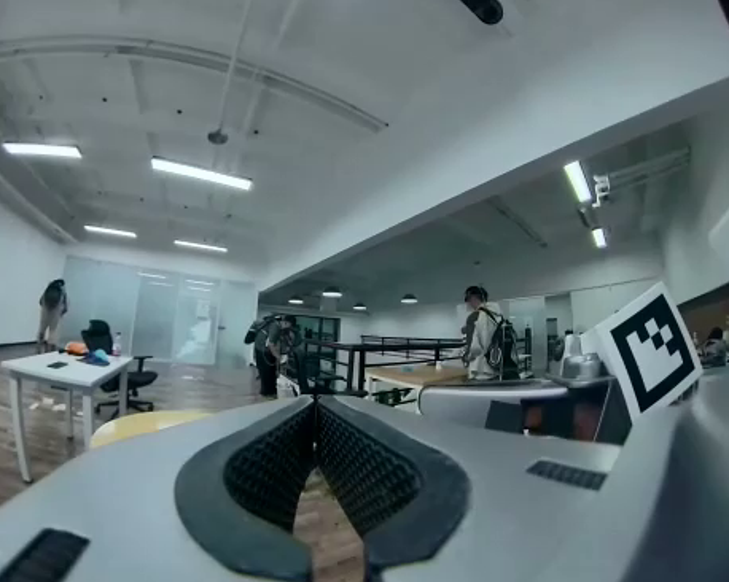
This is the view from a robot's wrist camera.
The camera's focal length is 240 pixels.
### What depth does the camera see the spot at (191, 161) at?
It's 292.4 centimetres away.

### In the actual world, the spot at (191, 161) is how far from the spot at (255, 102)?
Somewhere around 179.8 centimetres.

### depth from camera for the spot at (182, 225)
Depth: 490.9 centimetres.

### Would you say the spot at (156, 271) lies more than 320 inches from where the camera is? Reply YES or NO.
NO

